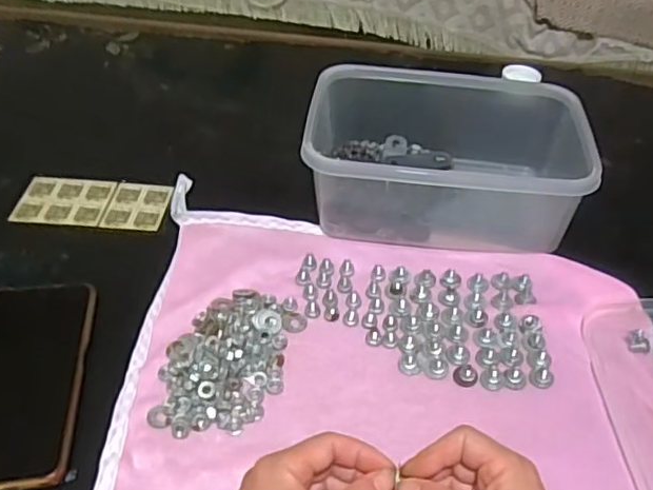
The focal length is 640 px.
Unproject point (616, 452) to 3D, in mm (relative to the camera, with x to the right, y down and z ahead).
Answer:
(198, 141, 412)

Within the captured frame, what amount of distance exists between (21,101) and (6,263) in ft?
0.796

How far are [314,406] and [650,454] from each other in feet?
0.765

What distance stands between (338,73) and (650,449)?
0.406 metres

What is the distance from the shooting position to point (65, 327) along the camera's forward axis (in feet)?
1.579

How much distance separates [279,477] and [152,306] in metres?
0.208

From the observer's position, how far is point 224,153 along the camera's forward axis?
2.161 feet

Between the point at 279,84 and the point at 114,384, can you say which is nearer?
the point at 114,384

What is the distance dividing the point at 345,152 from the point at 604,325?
0.944 ft

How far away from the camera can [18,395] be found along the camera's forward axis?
17.54 inches

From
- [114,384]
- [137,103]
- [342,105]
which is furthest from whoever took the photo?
[137,103]

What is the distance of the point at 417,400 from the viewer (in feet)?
1.457

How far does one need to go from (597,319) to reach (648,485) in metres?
0.135

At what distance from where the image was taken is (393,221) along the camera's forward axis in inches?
22.14

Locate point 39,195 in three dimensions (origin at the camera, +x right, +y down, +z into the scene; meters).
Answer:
(-0.253, -0.043, 0.602)

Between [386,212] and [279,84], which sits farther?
[279,84]

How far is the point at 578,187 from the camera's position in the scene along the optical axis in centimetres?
49.9

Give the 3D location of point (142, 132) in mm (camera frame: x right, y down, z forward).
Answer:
(-184, -114, 676)

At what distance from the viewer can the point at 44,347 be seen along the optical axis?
0.469 metres

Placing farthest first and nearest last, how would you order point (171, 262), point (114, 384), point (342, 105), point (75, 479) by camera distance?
point (342, 105), point (171, 262), point (114, 384), point (75, 479)

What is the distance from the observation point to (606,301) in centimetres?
49.8

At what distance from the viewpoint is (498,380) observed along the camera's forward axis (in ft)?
1.495

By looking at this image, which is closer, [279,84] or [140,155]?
[140,155]
